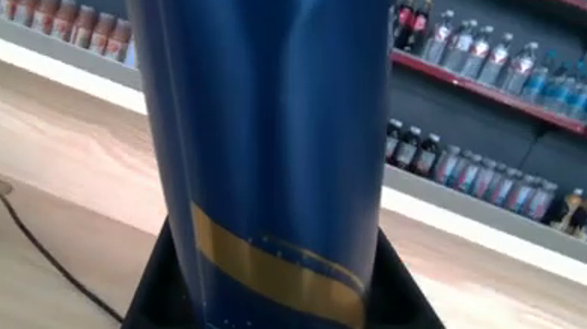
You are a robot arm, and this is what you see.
Query: How far back from the lens is the surface at column 51, row 253 (m)? Roughly is fine. Leave out the unit.
Result: 0.4
Query: What is the distance between the camera and the surface at column 398, row 74 (m)? Roughly is fine. Leave out the unit.
Result: 1.8
Query: Is the surface at column 550, row 24 in excess of 0.8 meters from the lens? (Y/N)
Result: Y
Query: I want the depth gap: how far behind the surface at column 473, row 265 is the surface at column 467, row 101 (m)? Roughly is fine. Leave out the unit.
Result: 1.3
